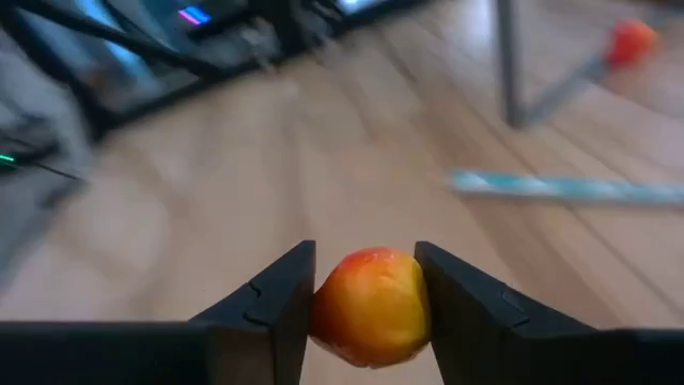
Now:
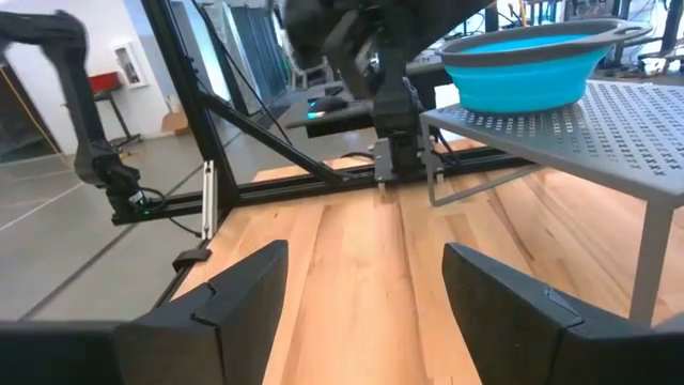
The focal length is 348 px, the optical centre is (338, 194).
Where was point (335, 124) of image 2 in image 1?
[218, 24]
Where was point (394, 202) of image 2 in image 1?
[286, 77]
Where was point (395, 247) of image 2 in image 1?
[281, 116]
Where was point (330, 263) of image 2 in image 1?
[213, 152]
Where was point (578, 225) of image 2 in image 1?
[466, 39]
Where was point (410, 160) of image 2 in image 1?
[292, 29]
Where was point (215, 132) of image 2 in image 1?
[46, 44]
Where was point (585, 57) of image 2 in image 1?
out of view
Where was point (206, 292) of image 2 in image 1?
on the gripper
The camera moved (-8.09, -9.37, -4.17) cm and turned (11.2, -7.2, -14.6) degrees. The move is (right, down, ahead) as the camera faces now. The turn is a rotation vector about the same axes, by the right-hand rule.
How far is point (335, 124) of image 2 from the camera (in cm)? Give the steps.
Match in image 1: (218, 24)
Lens distortion: small
Corrected for the turn = (218, 24) rotated by (-11.2, 7.2, 14.6) degrees = (305, 88)
Shift in y = 88 − 124 = -36 px
Pixels from centre = 88 − 194 = -106 px
Depth = (focal length × move down − pixels from centre × move ahead) ÷ shift = (348 × (-9.37) − (-106) × (-4.17)) ÷ (-36) = (-3260.76 − 442.02) ÷ (-36) = -3702.78 ÷ (-36) = 102.9 cm
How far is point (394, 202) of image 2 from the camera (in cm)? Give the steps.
Match in image 1: (286, 77)
Lens distortion: small
Corrected for the turn = (286, 77) rotated by (-11.2, 7.2, 14.6) degrees = (352, 145)
Shift in y = 145 − 202 = -57 px
Pixels from centre = 145 − 194 = -49 px
Depth = (focal length × move down − pixels from centre × move ahead) ÷ shift = (348 × (-9.37) − (-49) × (-4.17)) ÷ (-57) = (-3260.76 − 204.33) ÷ (-57) = -3465.09 ÷ (-57) = 60.8 cm
